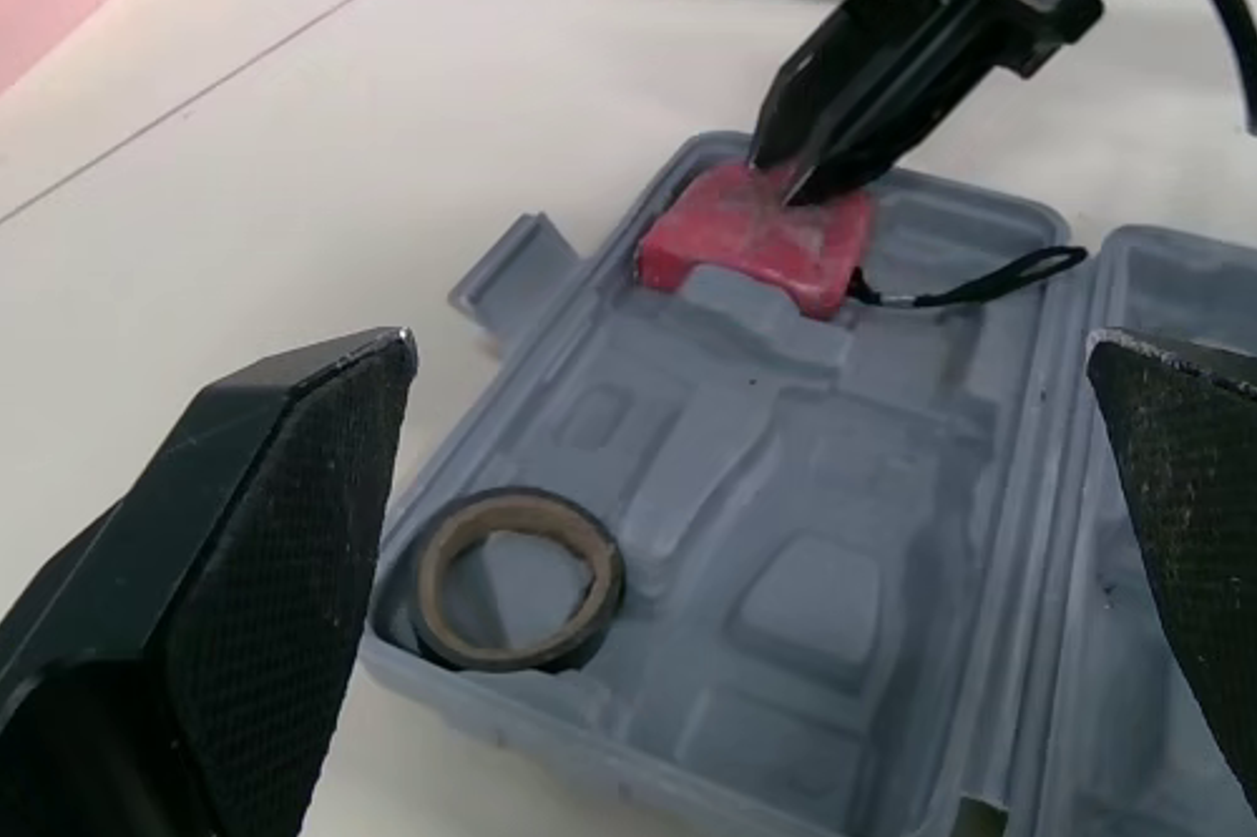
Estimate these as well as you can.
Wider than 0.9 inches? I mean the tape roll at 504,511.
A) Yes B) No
A) Yes
